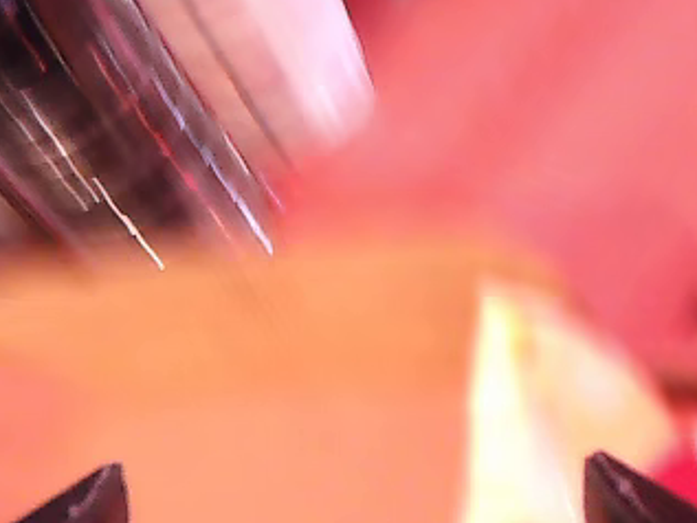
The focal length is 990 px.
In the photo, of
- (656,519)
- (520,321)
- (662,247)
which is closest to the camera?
(656,519)

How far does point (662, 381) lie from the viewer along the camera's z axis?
291 mm

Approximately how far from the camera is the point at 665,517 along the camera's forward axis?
110 millimetres

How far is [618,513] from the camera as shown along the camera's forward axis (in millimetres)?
117

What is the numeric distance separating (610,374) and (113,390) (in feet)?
0.702

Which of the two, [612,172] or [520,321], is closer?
[520,321]

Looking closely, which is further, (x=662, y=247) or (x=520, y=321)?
(x=662, y=247)

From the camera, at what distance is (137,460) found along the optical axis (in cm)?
37.2

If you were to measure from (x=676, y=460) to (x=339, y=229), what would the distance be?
23.4 cm

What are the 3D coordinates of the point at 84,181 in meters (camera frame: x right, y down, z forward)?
(-0.116, -0.035, 0.435)

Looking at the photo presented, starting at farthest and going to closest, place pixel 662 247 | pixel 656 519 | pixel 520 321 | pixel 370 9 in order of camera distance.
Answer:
1. pixel 370 9
2. pixel 662 247
3. pixel 520 321
4. pixel 656 519

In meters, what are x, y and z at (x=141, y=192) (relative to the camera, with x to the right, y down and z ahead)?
(-0.092, -0.031, 0.439)

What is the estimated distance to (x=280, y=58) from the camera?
0.449 m

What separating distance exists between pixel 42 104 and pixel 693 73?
0.285 meters

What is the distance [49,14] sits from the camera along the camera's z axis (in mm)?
409

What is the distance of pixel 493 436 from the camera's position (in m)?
0.246

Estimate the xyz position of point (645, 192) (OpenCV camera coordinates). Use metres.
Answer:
(0.123, -0.029, 0.417)

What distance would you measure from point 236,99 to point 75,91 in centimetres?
7.3

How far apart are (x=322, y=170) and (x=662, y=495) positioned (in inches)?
15.24

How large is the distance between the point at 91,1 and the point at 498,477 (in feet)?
0.935

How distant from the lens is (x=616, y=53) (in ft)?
1.552

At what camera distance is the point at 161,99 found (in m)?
0.454

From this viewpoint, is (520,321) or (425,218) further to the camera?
(425,218)
